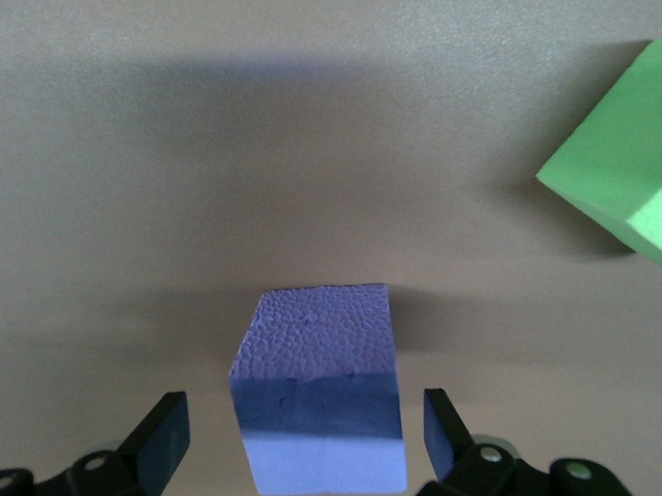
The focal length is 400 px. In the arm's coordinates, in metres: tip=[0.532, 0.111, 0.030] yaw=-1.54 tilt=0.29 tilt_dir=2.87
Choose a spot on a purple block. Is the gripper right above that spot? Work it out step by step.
Purple block: at (316, 398)
Spot straight below the gripper: (307, 395)
Offset right in the image ≈ 0.008 m
Offset up in the image ≈ 0.024 m
Image right, in the arm's axes = (cos(yaw), sin(yaw)) = (cos(-1.54), sin(-1.54)) = (0.031, -1.000)
Image up, in the arm's axes = (-sin(yaw), cos(yaw)) = (1.000, 0.031)
Move = offset right · image right + offset up · image up = 0.008 · (0.031, -1.000) + 0.024 · (1.000, 0.031) = (0.024, -0.007) m
New position = tip + move = (0.532, 0.111) + (0.024, -0.007) = (0.556, 0.104) m
Distance to move = √(0.024² + (-0.007)²) = 0.025 m
Lined up (within 0.02 m)? 0.025 ≥ 0.02, so no
